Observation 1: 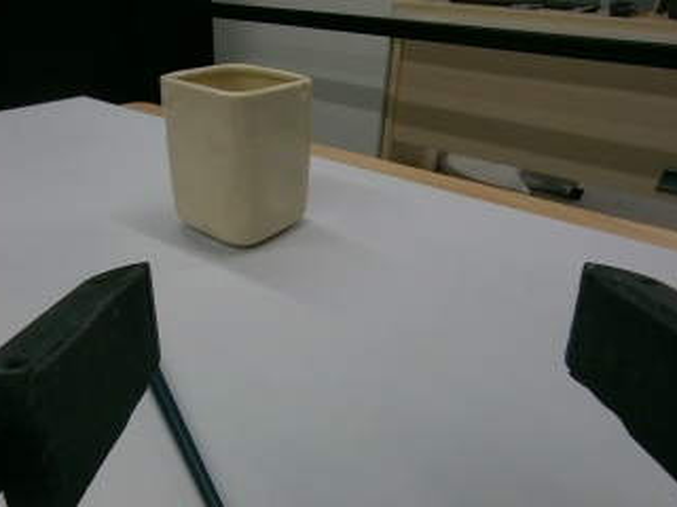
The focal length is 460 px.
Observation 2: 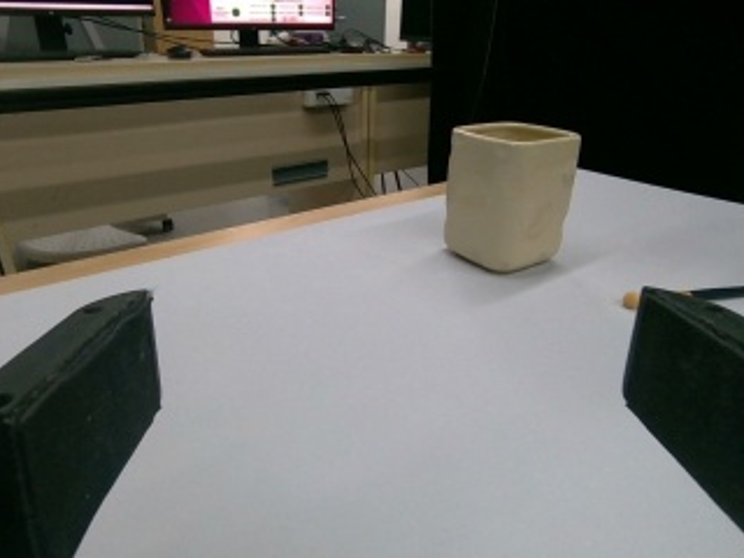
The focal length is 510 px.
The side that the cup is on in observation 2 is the right.
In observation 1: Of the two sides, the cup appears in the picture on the left.
